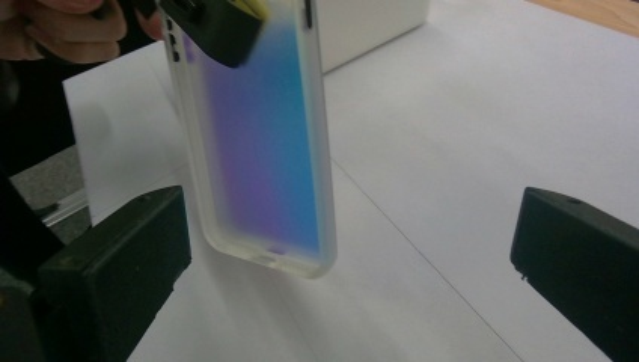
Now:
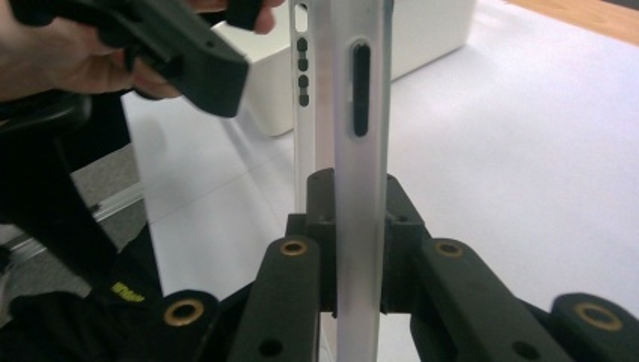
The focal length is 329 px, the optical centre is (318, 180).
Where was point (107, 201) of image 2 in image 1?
[64, 201]
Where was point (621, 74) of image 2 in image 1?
[573, 50]
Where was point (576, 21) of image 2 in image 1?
[532, 0]
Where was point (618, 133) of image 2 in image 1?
[570, 107]
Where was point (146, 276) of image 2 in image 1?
hidden
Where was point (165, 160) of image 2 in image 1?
[109, 148]
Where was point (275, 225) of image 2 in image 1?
hidden
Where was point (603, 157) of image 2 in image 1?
[556, 131]
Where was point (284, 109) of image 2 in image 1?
hidden
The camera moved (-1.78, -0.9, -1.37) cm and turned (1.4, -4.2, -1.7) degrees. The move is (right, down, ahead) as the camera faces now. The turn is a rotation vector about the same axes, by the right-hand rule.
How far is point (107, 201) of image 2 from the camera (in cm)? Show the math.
Match in image 1: (64, 201)
Lens distortion: small
With the camera's turn undone = (64, 201) rotated by (-1.4, 4.2, 1.7) degrees = (100, 201)
Shift in x = 100 - 107 = -7 px, too small to triangulate
Depth ~ 126.7 cm
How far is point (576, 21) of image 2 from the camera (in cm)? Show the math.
Match in image 1: (532, 0)
Lens distortion: small
With the camera's turn undone = (532, 0) rotated by (-1.4, 4.2, 1.7) degrees = (570, 8)
Shift in y = 8 - 21 = -13 px
Pixels from centre = 8 - 180 = -172 px
Depth = (focal length * move down - pixels from centre * move ahead) / shift = (329 * (-0.9) - (-172) * (-1.37)) / (-13) = (-296.1 - 235.64) / (-13) = -531.74 / (-13) = 40.9 cm
